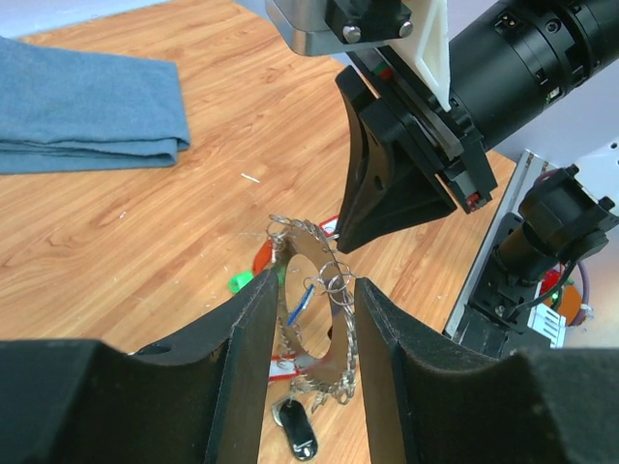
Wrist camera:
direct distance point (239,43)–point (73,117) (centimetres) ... 35.0
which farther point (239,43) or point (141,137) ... point (239,43)
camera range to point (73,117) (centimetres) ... 45.0
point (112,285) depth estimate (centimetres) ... 35.5
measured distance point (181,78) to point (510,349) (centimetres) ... 58.2
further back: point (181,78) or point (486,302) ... point (181,78)
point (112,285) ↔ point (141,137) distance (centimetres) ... 19.2
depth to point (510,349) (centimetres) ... 41.5
